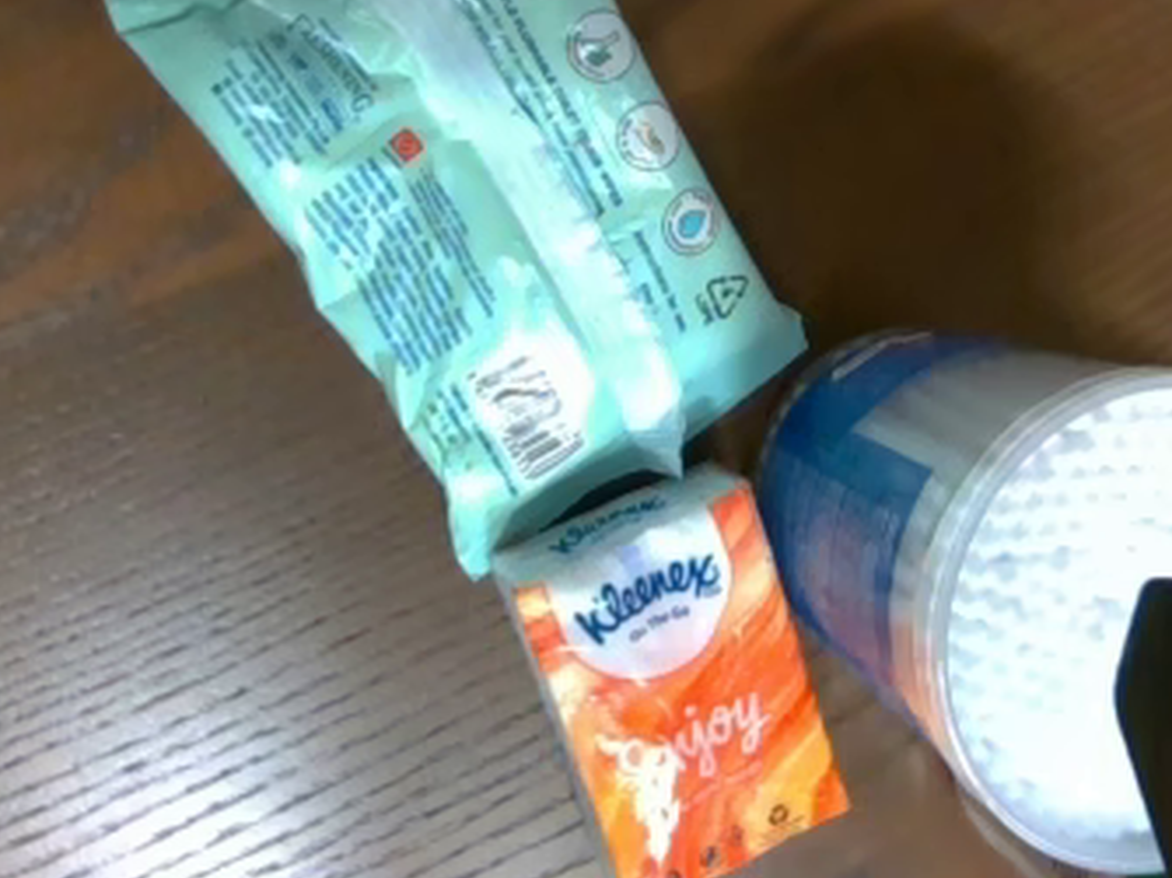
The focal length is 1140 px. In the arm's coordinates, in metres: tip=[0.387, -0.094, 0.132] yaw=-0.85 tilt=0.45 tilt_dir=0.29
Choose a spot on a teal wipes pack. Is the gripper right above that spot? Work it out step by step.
Teal wipes pack: pixel (453, 176)
Spot straight below the gripper: (399, 442)
Error right in the image ≈ 0.009 m
Error up in the image ≈ 0.051 m
Image right, in the arm's axes = (cos(yaw), sin(yaw)) = (cos(-0.85), sin(-0.85)) = (0.660, -0.751)
Image up, in the arm's axes = (-sin(yaw), cos(yaw)) = (0.751, 0.660)
Move = error right × image right + error up × image up = 0.009 × (0.660, -0.751) + 0.051 × (0.751, 0.660) = (0.044, 0.027) m
Target = tip + move = (0.387, -0.094) + (0.044, 0.027) = (0.431, -0.067) m
Distance to move = √(0.044² + 0.027²) = 0.052 m
Lined up (within 0.02 m)? 0.052 ≥ 0.02, so no
